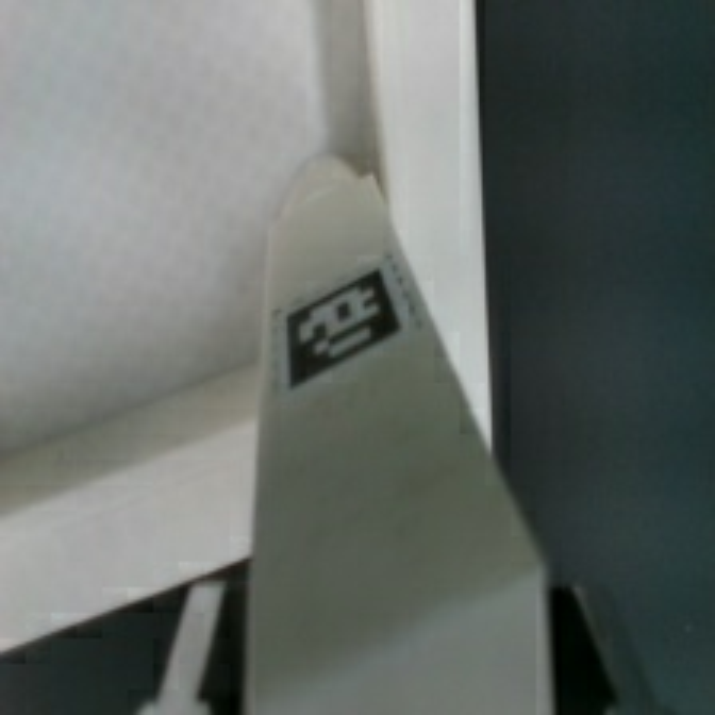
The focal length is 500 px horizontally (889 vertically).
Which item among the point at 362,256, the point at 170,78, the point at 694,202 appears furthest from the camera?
the point at 694,202

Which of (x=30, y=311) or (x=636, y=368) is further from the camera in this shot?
(x=636, y=368)

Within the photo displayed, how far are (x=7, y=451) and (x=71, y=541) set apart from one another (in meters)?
0.037

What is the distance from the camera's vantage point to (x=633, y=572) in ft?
0.754

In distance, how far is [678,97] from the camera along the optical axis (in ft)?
0.597

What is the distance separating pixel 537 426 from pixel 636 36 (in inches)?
3.43

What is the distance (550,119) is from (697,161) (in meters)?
0.060

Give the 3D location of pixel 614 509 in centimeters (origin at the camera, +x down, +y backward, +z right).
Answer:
(3.8, -22.0, 10.9)

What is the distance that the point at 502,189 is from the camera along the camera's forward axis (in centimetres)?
18.1

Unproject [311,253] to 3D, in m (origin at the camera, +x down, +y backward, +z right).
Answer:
(-0.014, -0.127, -0.013)

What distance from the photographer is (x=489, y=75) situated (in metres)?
0.171

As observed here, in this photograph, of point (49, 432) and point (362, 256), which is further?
point (49, 432)

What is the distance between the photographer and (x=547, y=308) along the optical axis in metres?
0.194

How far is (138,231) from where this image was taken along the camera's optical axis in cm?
16.5

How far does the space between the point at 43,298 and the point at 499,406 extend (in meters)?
0.164

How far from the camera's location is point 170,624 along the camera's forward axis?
0.203 m

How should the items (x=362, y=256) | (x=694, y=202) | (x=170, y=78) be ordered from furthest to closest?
(x=694, y=202)
(x=170, y=78)
(x=362, y=256)

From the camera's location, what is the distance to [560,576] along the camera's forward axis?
0.736 ft

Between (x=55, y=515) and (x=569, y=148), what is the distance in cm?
18.6

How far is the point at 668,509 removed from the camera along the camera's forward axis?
224 millimetres

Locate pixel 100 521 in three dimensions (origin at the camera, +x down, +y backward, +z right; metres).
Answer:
(0.030, -0.160, -0.083)

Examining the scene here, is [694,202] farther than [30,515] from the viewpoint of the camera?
Yes
